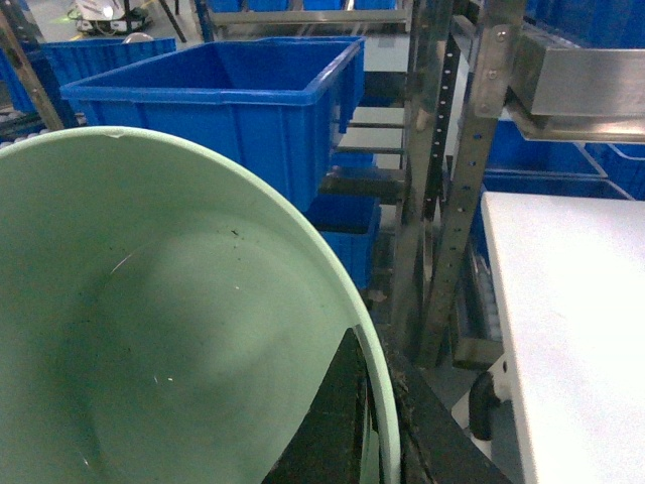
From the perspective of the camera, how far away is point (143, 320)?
0.121 metres

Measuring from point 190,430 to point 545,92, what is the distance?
51.8cm

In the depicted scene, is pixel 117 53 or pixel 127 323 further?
pixel 117 53

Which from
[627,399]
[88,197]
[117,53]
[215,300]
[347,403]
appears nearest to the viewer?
[347,403]

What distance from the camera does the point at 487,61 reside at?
22.48 inches

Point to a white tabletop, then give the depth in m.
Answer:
[574,322], 0.407 m

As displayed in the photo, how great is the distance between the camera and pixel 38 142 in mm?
73

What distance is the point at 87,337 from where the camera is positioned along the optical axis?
120mm

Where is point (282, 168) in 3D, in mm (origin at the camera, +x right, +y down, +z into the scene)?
(-67, -111, 552)

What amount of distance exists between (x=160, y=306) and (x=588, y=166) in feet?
4.378

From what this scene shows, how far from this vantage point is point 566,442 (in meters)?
0.318

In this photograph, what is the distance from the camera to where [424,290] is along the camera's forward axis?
0.961 m

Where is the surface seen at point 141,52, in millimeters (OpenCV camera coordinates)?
(-561, -581, 1175)

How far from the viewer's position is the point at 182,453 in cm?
11.6

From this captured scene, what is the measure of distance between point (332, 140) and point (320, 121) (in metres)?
0.145

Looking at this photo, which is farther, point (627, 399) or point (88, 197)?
point (627, 399)

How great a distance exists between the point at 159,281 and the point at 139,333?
0.018m

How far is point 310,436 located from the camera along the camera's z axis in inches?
2.57

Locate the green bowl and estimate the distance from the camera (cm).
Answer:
[171, 333], 12.1 cm
